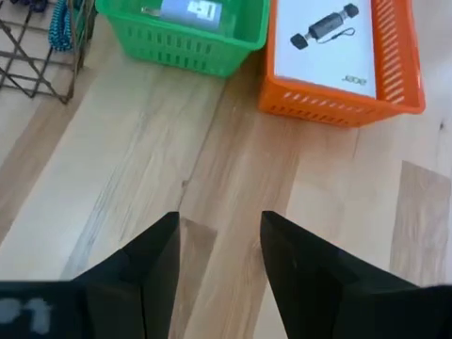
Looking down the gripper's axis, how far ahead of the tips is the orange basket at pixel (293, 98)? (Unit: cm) Close to 13.0 centimetres.
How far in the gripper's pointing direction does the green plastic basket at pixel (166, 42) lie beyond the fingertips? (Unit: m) Approx. 0.142 metres.
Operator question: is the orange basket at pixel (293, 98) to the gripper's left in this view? no
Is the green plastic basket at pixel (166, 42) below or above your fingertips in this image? The green plastic basket at pixel (166, 42) appears above the fingertips in the image.
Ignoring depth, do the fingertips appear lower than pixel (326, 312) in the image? No.
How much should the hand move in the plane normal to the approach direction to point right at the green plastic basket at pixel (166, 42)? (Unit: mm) To line the gripper up with the green plastic basket at pixel (166, 42) in its own frame, it should move 32 millimetres to the left and 69 millimetres up.
